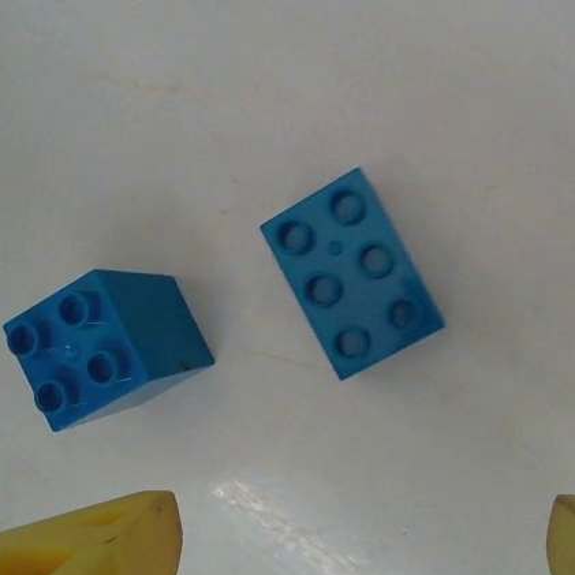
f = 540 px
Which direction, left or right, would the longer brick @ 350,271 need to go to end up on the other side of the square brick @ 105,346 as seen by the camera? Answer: left
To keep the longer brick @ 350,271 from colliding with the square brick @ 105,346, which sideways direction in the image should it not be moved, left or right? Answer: left
